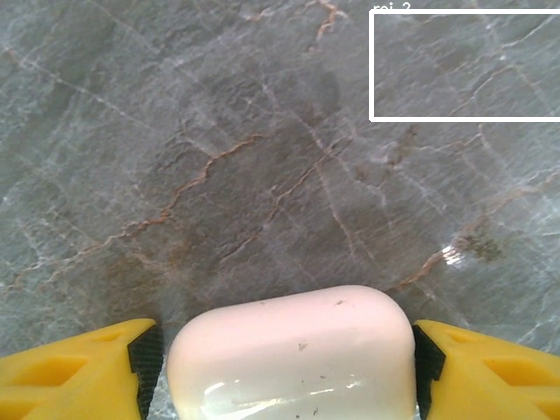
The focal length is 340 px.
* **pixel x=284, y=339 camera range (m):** 0.079
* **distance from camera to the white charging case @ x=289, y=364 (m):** 0.078
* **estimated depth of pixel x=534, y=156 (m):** 0.085
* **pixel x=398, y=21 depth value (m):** 0.076
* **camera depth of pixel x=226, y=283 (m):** 0.091
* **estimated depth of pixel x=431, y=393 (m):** 0.080
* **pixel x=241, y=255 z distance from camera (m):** 0.089
